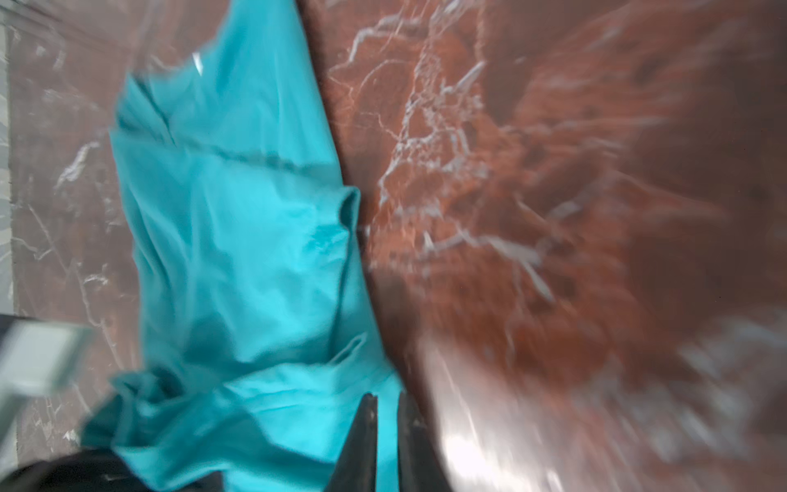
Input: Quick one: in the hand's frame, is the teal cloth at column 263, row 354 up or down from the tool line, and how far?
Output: Down by 3.4 cm
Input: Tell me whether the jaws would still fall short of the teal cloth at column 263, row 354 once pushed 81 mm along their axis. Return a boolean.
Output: False
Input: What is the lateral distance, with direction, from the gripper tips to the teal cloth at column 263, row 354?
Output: Left by 6.7 cm
